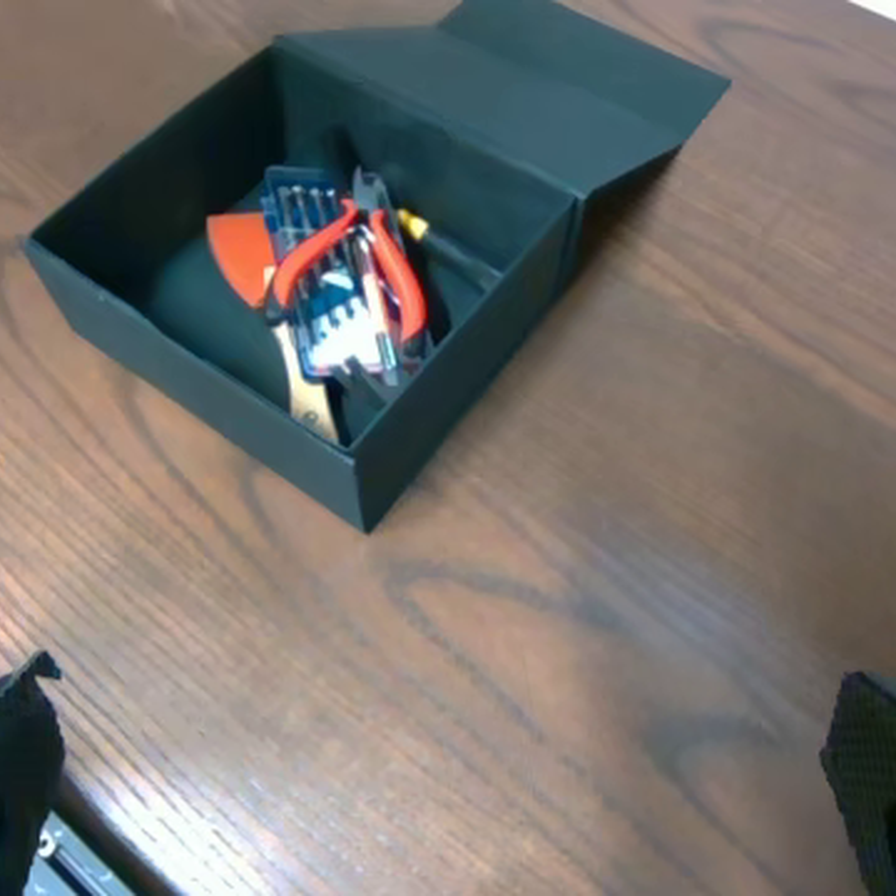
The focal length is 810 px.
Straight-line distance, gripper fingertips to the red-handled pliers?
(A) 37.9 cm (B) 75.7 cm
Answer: (A)
